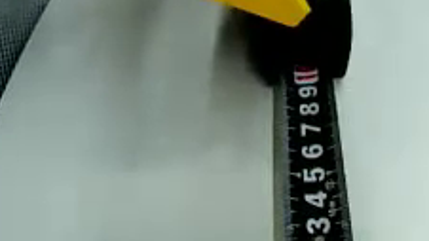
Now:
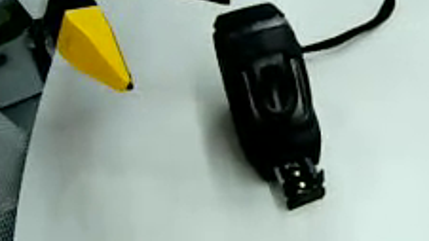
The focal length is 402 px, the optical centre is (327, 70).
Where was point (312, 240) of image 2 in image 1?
hidden
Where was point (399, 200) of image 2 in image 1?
out of view
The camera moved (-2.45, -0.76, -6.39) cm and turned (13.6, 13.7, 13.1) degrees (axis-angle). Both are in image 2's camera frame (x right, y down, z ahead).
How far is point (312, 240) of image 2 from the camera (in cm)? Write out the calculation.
Same point in image 1: hidden, so can't triangulate
Estimated depth: about 20.1 cm
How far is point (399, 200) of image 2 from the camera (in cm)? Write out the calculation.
Same point in image 1: out of view, so can't triangulate
Estimated depth: about 21.9 cm
